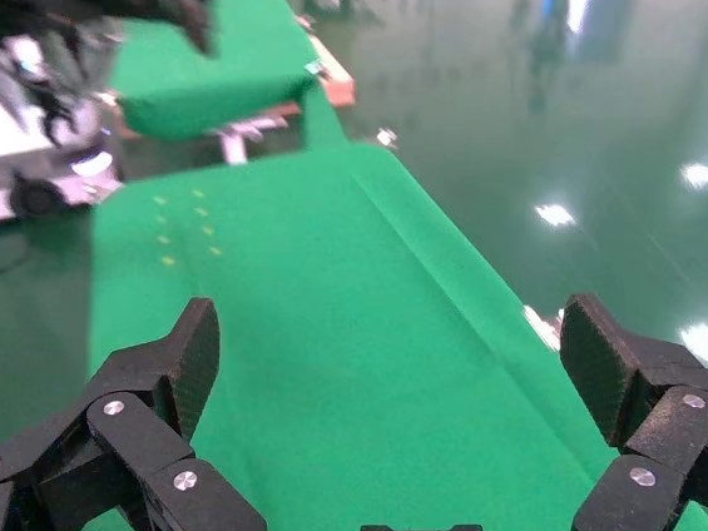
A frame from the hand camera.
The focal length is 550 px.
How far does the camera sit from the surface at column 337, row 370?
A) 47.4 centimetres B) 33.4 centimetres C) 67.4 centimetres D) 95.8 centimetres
C
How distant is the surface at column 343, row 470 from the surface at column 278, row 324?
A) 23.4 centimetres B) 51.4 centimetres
A
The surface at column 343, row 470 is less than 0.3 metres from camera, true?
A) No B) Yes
A
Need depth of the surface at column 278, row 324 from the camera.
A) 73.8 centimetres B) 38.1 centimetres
A
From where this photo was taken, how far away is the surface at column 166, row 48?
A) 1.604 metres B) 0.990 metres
A
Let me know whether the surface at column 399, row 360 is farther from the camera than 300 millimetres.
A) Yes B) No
A
